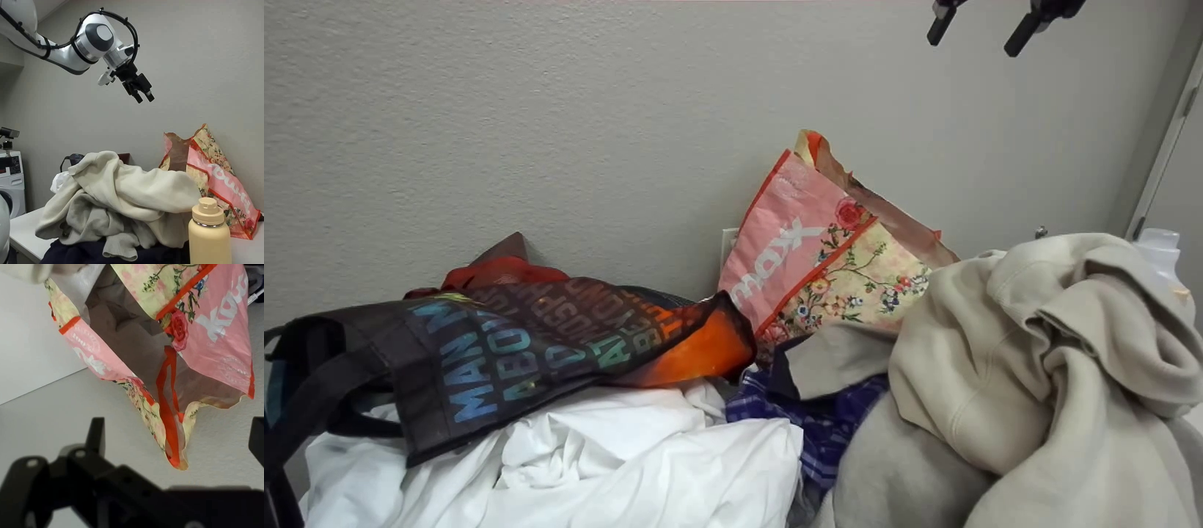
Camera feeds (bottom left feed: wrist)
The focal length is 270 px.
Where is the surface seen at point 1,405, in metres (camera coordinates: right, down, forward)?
(-0.507, 0.036, 1.033)

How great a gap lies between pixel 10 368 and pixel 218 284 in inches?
28.42

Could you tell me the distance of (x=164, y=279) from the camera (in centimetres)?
38.0

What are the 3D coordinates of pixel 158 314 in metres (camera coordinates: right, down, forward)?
(0.039, -0.120, 0.398)

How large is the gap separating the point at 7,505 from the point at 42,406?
89.2 cm

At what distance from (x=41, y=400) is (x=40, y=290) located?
400mm

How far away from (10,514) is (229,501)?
69 mm

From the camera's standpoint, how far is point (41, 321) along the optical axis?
75.8 centimetres

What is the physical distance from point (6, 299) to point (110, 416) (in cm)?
41.4

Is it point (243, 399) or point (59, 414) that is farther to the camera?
point (59, 414)

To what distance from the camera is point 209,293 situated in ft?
1.43

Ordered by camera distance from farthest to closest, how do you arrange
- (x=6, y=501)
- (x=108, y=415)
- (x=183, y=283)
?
(x=108, y=415), (x=183, y=283), (x=6, y=501)

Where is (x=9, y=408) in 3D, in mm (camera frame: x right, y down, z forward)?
(-456, 46, 994)

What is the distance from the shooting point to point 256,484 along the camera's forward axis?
20.79 inches

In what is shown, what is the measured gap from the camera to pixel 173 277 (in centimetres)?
38.3

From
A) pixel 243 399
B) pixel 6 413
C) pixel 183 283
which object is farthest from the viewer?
pixel 6 413

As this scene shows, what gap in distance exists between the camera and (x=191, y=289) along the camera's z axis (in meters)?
0.41

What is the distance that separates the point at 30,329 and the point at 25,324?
0.02m

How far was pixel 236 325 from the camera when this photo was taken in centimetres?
48.3

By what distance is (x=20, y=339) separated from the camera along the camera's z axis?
31.56 inches

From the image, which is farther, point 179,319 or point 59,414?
point 59,414

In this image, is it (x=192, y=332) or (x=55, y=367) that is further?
(x=55, y=367)

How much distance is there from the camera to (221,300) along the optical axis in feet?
1.49
